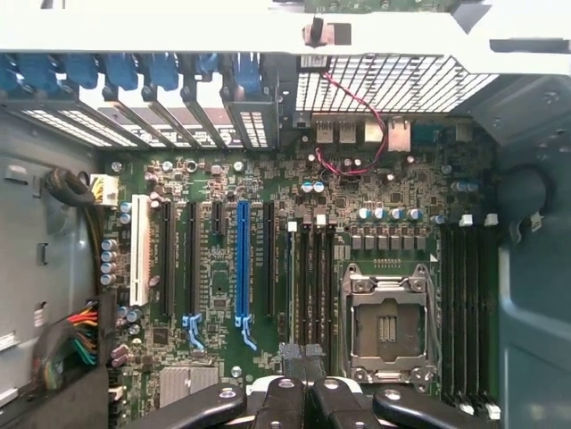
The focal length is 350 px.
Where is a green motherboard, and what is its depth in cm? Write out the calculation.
Location: (266, 222)
Edge pixels: (148, 288), (483, 259)
Apparent size = sqrt((483 - 148)**2 + (288 - 259)**2) = 336 px
Actual size ~ 27.4 cm
Depth = focal length * actual size / apparent size = 350 * 27.4 / 336 = 28.5 cm
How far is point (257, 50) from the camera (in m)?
0.14
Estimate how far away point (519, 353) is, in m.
0.26
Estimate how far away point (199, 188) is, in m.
0.29
